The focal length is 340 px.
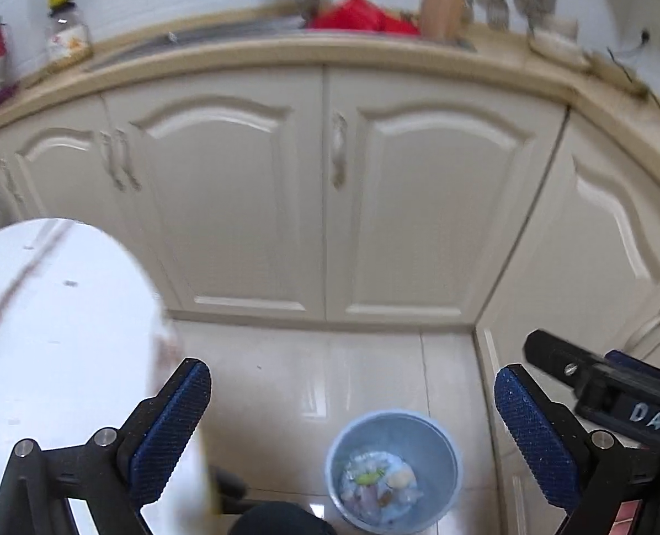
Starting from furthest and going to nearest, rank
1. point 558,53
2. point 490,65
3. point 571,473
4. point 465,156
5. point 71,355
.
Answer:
point 558,53 > point 465,156 > point 490,65 > point 71,355 > point 571,473

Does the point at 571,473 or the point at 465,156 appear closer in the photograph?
the point at 571,473

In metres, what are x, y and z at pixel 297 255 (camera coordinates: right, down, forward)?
(-0.071, -0.025, 0.787)

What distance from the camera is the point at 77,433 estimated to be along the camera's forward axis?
16.0 centimetres

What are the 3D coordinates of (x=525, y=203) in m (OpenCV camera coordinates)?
(0.394, -0.132, 0.654)

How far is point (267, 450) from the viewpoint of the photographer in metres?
0.785

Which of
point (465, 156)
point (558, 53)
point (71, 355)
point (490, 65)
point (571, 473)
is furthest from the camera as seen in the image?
point (558, 53)

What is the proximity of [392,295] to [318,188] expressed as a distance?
0.346 m

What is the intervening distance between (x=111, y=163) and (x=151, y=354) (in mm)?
594

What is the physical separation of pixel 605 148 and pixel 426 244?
0.422m

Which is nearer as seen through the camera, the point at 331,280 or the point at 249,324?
the point at 331,280

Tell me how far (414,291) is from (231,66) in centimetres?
63.4

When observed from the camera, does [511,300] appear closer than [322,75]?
No

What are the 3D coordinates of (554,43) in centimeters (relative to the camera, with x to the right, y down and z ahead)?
(59.5, -61.8, 70.0)

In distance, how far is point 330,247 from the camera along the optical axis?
2.516 ft

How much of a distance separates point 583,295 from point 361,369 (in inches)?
23.69

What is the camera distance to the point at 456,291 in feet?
2.802

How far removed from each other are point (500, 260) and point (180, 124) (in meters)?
0.729

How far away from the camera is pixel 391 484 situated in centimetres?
69.0

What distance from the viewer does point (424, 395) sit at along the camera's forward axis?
888 mm

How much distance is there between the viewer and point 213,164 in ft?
2.060

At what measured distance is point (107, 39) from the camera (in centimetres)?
85.0

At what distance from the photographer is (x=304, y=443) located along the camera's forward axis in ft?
2.620
